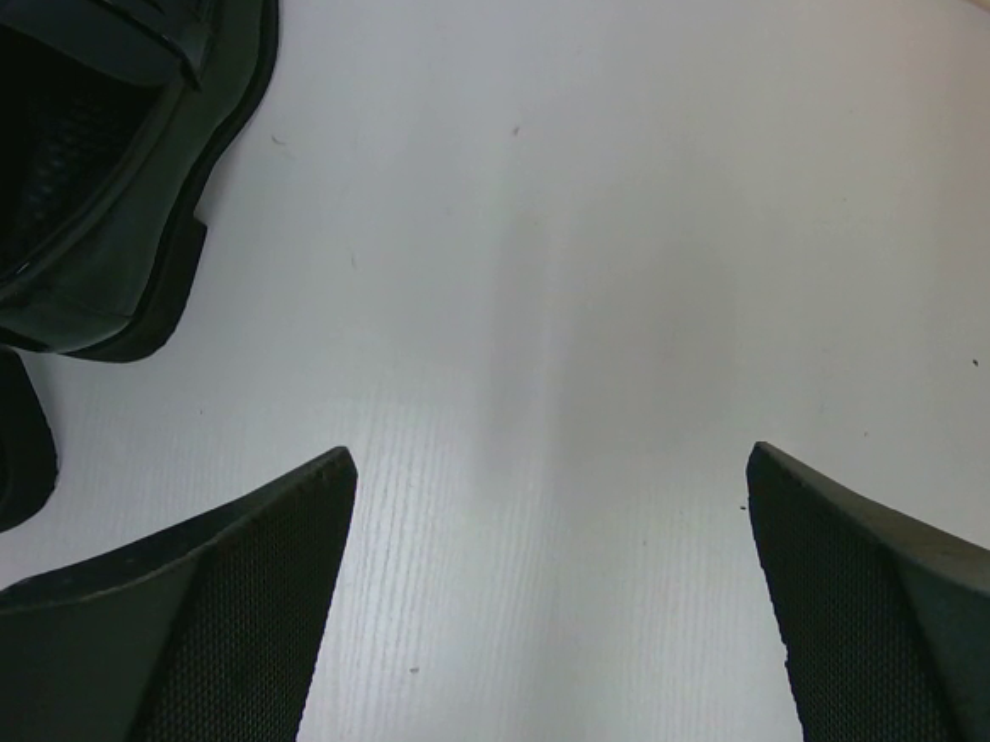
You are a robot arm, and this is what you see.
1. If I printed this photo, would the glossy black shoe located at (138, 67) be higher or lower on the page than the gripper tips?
higher
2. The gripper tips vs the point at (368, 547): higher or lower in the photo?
higher
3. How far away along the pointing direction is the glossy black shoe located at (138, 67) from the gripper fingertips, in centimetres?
19.9 cm
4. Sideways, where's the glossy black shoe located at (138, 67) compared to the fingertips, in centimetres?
17.4 cm left
